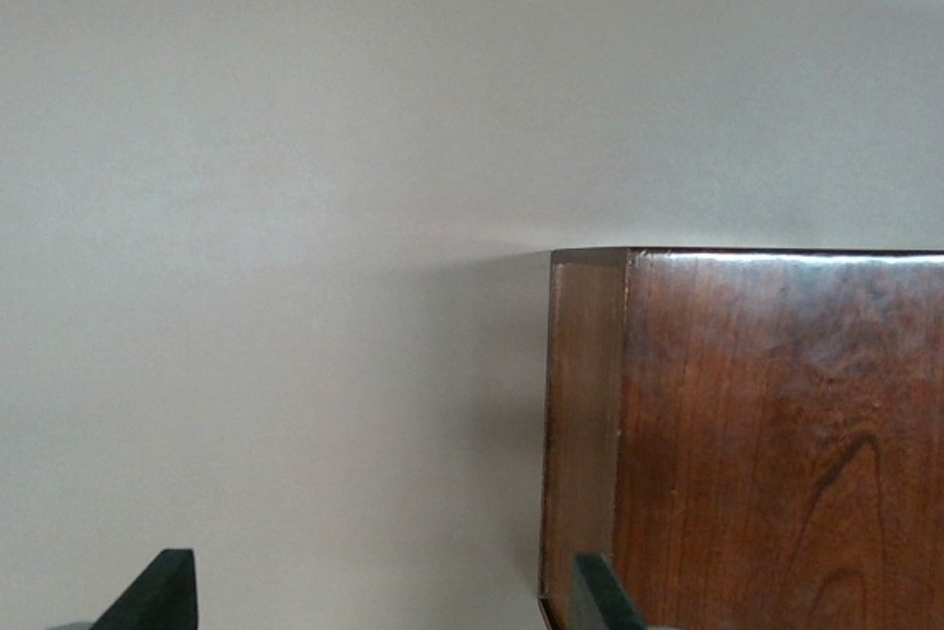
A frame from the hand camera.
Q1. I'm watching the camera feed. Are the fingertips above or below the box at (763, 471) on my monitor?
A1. In the picture, the fingertips are below the box at (763, 471).

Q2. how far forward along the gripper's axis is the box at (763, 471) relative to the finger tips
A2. Close to 23.2 cm.

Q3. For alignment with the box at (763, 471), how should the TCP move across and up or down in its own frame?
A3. The gripper should go 22.4 cm to the right and 3.7 cm down.

